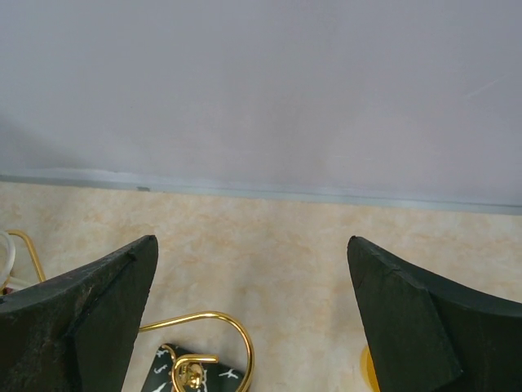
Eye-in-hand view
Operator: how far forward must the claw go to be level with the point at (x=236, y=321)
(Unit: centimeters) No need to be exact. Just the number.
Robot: 8
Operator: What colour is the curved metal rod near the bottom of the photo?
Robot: Gold
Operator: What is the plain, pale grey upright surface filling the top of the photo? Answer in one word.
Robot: Wall
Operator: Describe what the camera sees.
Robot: Two dark gripper fingers reach in from the lower left and lower right over a beige, mottled surface. Between and beside them are curved gold-coloured metal rods with a dark patterned piece, along with part of a white object at the left edge and a bit of something yellow near the right finger. A plain pale grey wall or panel fills the upper part of the view.
